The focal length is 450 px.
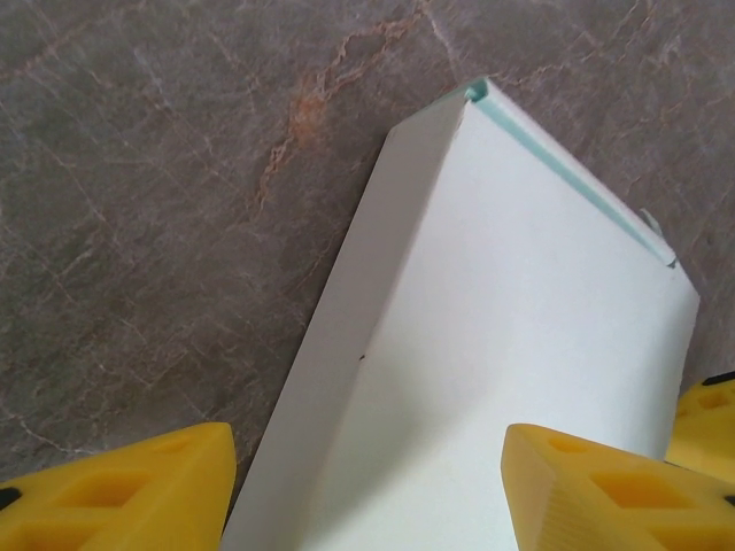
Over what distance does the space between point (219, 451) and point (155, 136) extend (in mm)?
80

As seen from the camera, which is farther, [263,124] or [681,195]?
[681,195]

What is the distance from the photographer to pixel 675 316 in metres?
0.163

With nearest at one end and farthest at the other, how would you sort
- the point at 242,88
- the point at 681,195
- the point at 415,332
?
the point at 415,332
the point at 242,88
the point at 681,195

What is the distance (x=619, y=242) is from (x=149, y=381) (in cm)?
14.3

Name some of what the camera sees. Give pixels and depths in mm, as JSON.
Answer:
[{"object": "mint-green strip", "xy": [563, 161], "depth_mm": 123}, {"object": "table", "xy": [148, 172], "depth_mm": 115}, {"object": "box", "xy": [507, 344], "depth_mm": 116}]

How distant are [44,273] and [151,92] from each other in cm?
5.2

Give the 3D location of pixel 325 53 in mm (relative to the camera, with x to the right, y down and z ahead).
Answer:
(-11, -68, 138)

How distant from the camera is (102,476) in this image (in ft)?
0.232

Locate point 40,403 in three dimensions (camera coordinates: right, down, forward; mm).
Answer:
(-75, 30, 104)

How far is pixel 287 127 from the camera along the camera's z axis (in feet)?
0.433

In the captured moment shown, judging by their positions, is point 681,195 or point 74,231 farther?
point 681,195

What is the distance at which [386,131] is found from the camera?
0.487 feet

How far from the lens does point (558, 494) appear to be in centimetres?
6.9

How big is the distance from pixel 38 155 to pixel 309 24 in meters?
0.082

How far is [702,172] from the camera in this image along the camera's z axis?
0.804 ft

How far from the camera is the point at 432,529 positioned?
0.104m

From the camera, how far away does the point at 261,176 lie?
0.129m
